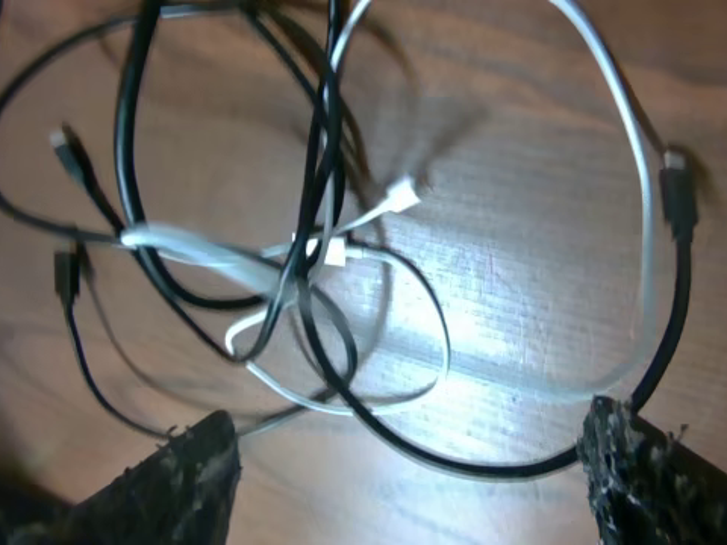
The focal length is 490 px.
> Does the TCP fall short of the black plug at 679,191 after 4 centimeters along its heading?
Yep.
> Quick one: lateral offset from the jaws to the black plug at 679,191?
Right by 0.103 meters.
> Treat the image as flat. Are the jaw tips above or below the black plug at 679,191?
Below.
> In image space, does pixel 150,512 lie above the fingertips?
Nope.
